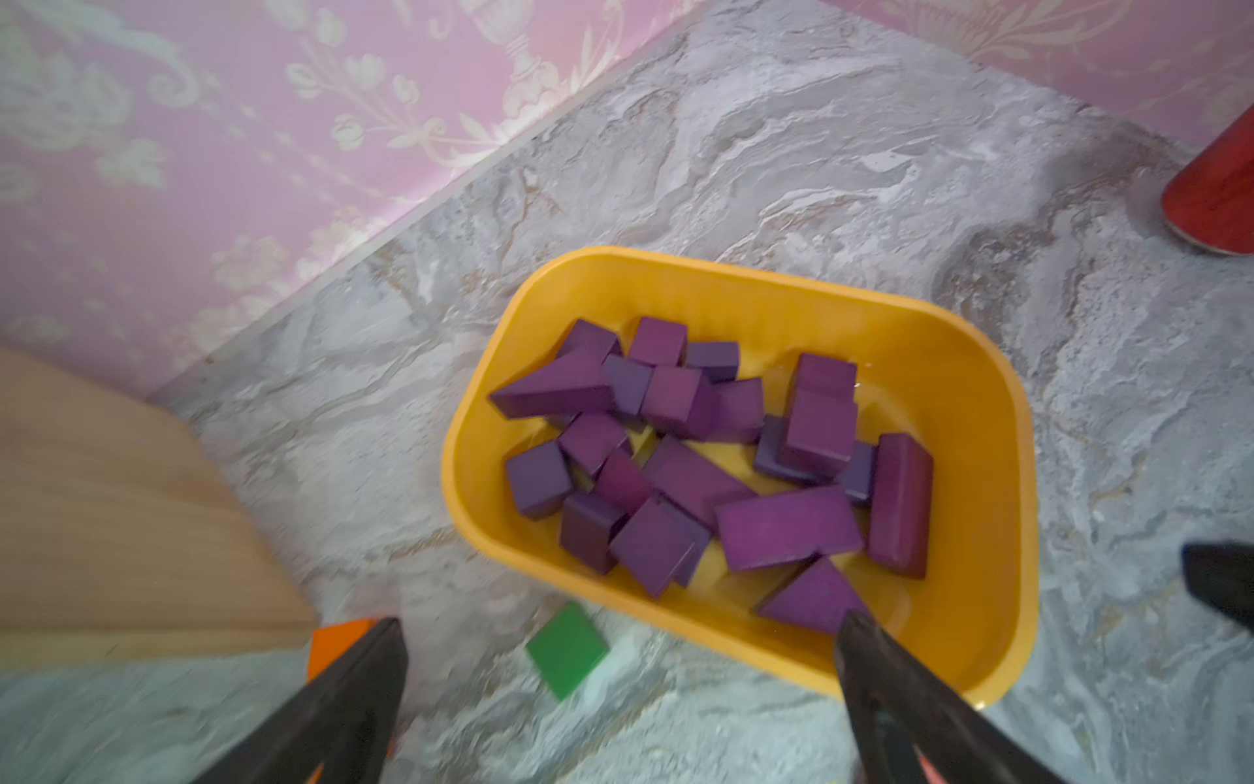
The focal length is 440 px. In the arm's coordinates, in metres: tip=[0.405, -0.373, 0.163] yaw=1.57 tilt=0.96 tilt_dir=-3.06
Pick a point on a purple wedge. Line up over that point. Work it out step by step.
Purple wedge: pixel (810, 597)
Going straight down, the gripper lands at: (656, 635)
Gap right in the image ≈ 0.070 m
Gap up in the image ≈ 0.013 m
Image right, in the arm's axes = (cos(yaw), sin(yaw)) = (cos(1.57), sin(1.57)) = (0.001, 1.000)
Image up, in the arm's axes = (-sin(yaw), cos(yaw)) = (-1.000, 0.001)
Move = gap right × image right + gap up × image up = 0.070 × (0.001, 1.000) + 0.013 × (-1.000, 0.001) = (-0.013, 0.070) m
New position = tip + move = (0.405, -0.373) + (-0.013, 0.070) = (0.392, -0.303) m
Distance to move = √((-0.013)² + 0.070²) = 0.071 m
Lined up already (within 0.02 m)? 0.071 ≥ 0.02, so no
